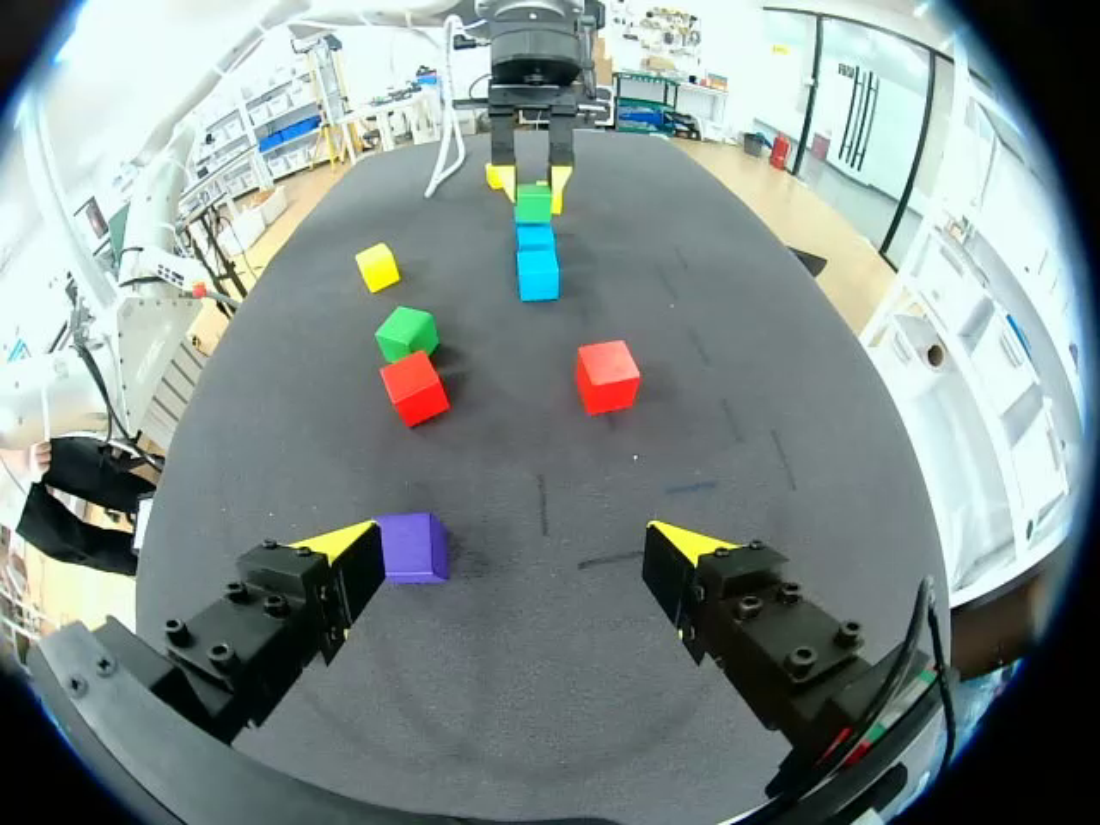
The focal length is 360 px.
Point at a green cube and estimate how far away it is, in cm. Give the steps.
Pixel: (406, 334)
Edge pixels: (377, 338), (435, 326)
Apparent size = sqrt((435 - 377)^2 + (338 - 326)^2) = 59 px
Physical size: about 4.0 cm
Distance = focal length * physical size / apparent size = 360 * 4.0 / 59 = 24.4 cm
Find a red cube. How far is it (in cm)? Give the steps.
Pixel: (609, 378)
Edge pixels: (601, 344), (615, 409)
Apparent size = sqrt((615 - 601)^2 + (409 - 344)^2) = 66 px
Physical size: about 4.0 cm
Distance = focal length * physical size / apparent size = 360 * 4.0 / 66 = 21.8 cm
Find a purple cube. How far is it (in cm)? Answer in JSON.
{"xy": [415, 537], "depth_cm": 15.1}
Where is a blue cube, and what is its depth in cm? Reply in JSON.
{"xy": [537, 265], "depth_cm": 26.6}
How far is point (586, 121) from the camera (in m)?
2.002
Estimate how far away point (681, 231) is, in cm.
35.1
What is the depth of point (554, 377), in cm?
23.9
